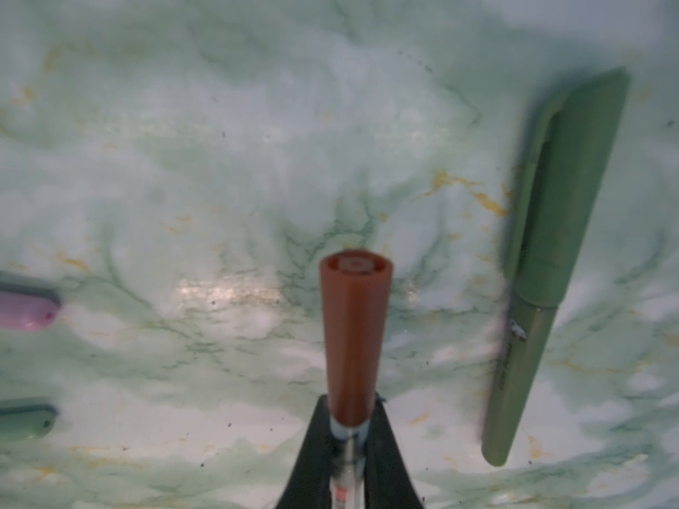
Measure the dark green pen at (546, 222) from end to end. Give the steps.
Actual span: about 12.4 cm
Endpoints: (483, 432), (591, 79)
Apparent span = sqrt((591 - 483)^2 + (432 - 79)^2) = 369 px
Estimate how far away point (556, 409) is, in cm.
11.9
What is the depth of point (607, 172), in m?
0.080
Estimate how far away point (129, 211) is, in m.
0.083
